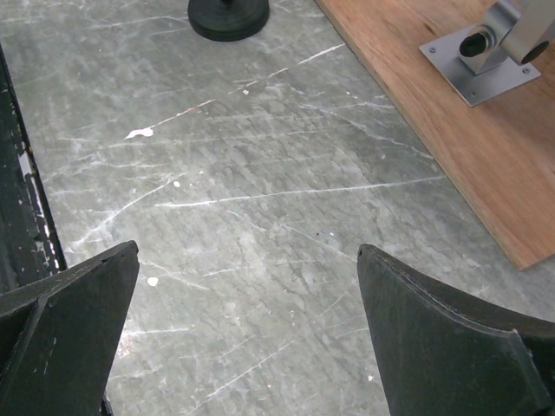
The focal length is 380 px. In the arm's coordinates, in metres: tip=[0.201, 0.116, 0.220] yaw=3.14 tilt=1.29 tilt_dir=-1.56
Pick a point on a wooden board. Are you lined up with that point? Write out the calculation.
Wooden board: at (524, 149)
Spot straight below the gripper: (263, 322)
Gap right in the image ≈ 0.275 m
Gap up in the image ≈ 0.171 m
Image right, in the arm's axes = (cos(yaw), sin(yaw)) = (cos(3.14), sin(3.14)) = (-1.000, 0.002)
Image up, in the arm's axes = (-sin(yaw), cos(yaw)) = (-0.002, -1.000)
Move = gap right · image right + gap up · image up = 0.275 · (-1.000, 0.002) + 0.171 · (-0.002, -1.000) = (-0.275, -0.170) m
Goal = tip + move = (0.201, 0.116) + (-0.275, -0.170) = (-0.074, -0.054) m
Distance to move = √((-0.275)² + (-0.170)²) = 0.323 m
Lined up (within 0.02 m)? 0.323 ≥ 0.02, so no
